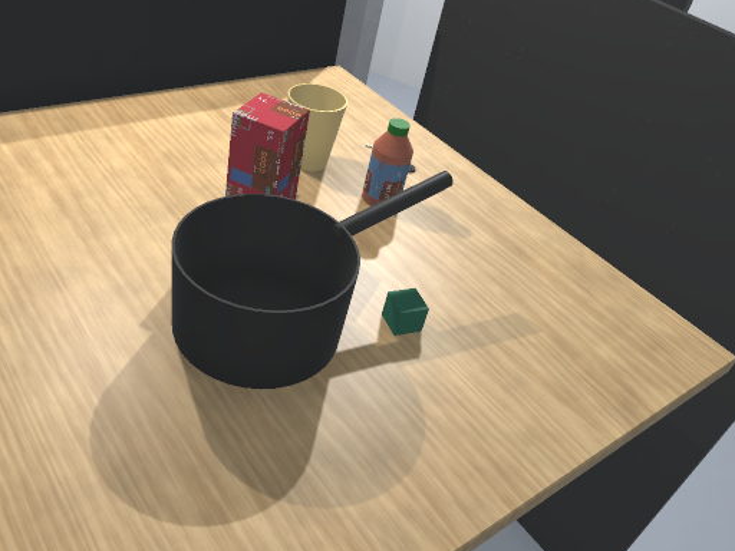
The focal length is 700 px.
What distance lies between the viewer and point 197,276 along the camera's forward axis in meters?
0.83

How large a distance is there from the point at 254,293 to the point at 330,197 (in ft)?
0.84

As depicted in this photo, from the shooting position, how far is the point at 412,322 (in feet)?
2.76

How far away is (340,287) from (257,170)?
0.612 feet

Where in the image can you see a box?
(266, 147)

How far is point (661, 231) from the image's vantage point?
50.22 inches

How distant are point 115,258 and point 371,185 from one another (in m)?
0.38

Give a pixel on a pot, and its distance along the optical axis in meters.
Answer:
[269, 274], 0.877 meters

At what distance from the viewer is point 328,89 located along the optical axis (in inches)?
42.44

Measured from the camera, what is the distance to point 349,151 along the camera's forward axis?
1.16 metres

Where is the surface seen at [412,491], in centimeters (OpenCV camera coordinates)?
(4.3, 20.8, 68.4)

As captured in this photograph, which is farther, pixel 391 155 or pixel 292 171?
pixel 391 155

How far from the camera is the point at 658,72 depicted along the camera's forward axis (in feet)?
3.93

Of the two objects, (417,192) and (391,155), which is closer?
(417,192)

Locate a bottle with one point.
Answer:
(388, 162)

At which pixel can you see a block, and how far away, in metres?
[405,312], 0.823 metres

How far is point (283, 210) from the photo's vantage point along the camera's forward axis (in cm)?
82.5

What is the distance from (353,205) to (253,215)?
0.24 m

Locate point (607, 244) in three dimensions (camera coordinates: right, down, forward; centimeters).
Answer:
(45.9, -6.0, 136.8)

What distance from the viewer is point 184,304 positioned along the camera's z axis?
0.70 metres

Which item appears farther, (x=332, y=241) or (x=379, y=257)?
(x=379, y=257)
